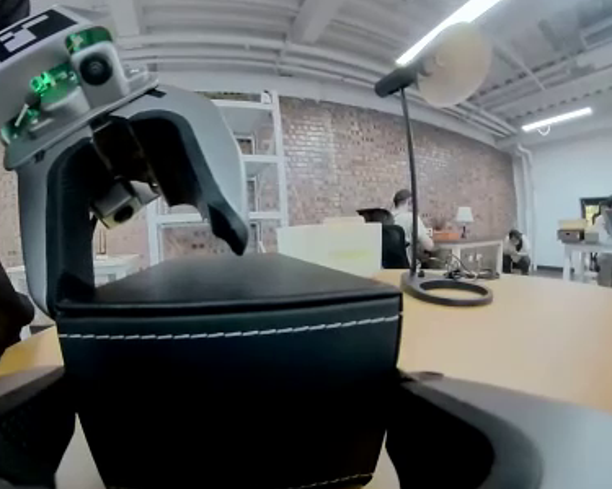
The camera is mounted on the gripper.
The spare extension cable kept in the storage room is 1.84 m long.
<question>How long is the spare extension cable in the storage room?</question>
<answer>The spare extension cable is 1.84 m long.</answer>
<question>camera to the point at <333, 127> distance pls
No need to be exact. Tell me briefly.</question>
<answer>2.7 metres from the camera.</answer>
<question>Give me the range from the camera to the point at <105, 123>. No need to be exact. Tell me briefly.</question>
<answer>Its depth is about 0.1 metres.</answer>
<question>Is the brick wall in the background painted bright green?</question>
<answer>No, the brick wall is a mix of reddish-brown and pale tones.</answer>
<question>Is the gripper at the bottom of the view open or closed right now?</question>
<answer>Open, around the black box</answer>
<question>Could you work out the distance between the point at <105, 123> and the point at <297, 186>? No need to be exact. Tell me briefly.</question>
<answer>Approximately 2.4 metres.</answer>
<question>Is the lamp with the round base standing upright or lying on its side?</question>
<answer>The lamp is standing upright on the table.</answer>
